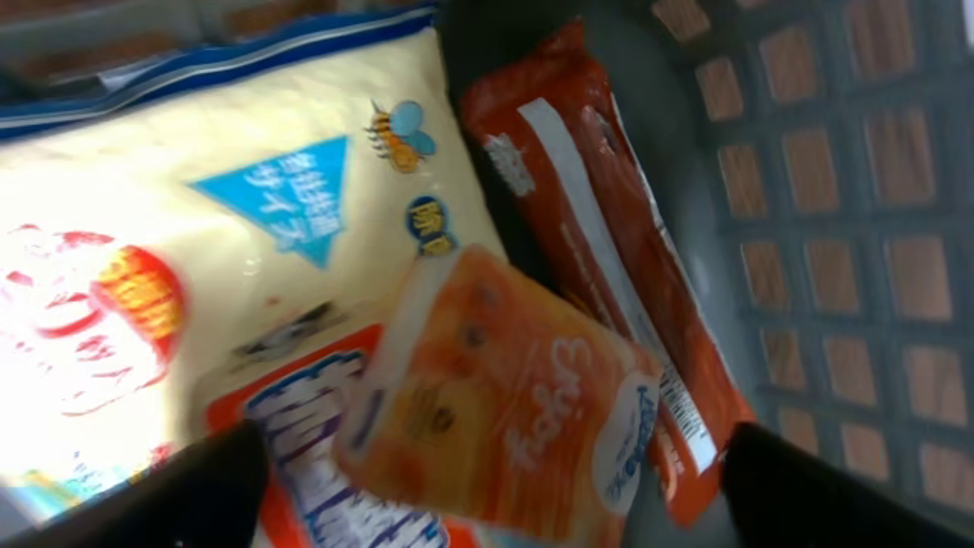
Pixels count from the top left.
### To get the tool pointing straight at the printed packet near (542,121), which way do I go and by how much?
0.6in to the right, then 1.9in up

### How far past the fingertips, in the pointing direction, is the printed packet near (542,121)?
3.1in

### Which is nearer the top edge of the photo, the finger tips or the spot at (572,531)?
the finger tips

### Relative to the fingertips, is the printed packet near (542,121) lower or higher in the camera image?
higher

